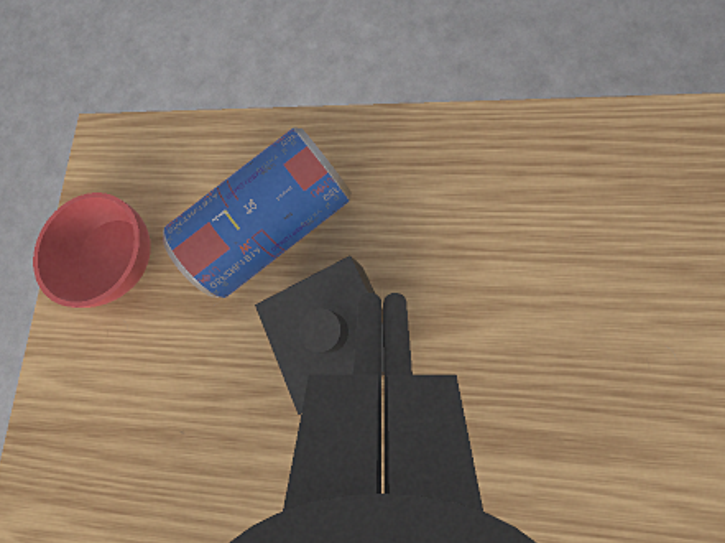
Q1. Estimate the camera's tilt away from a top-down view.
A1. 15°

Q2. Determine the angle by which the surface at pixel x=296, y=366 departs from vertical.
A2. 90°

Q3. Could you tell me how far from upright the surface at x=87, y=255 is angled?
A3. 88°

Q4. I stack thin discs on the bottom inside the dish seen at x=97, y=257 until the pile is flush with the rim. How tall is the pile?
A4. 29 mm

